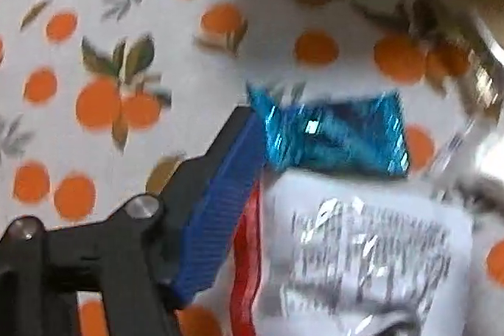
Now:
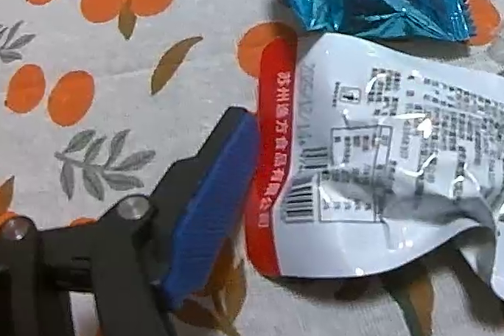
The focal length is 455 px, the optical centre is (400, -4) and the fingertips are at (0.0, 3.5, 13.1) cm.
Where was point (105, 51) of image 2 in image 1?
[102, 160]
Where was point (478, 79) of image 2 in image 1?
[410, 203]
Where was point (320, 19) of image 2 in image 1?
[283, 157]
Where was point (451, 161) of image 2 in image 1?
[383, 273]
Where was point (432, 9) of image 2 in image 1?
[377, 142]
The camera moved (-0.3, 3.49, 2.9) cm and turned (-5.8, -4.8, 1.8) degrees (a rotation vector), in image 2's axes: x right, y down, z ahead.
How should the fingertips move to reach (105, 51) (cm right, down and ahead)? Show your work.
Same point in image 1: (102, 160)
Lens distortion: too large to triangulate
Depth ≈ 13.4 cm
Right of the camera ≈ -10.3 cm
Down from the camera ≈ 1.9 cm
Offset = (right, down, depth) − fingertips = (-10.3, 1.9, 13.4) − (0.0, 3.5, 13.1) = (-10.3, -1.6, 0.3) cm
Between the fingers? no
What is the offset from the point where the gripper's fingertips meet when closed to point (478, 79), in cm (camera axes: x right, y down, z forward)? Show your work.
Same point in image 1: (410, 203)
Lens distortion: too large to triangulate
Depth ≈ 12.4 cm
Right of the camera = (x − centre x) × depth ÷ focal length = (478 − 400) × 12.4 ÷ 455 = 2.1 cm
Down from the camera = (y − centre y) × depth ÷ focal length = (79 − (-4)) × 12.4 ÷ 455 = 2.3 cm
Offset = (right, down, depth) − fingertips = (2.1, 2.3, 12.4) − (0.0, 3.5, 13.1) = (2.1, -1.2, -0.7) cm
Between the fingers? maybe
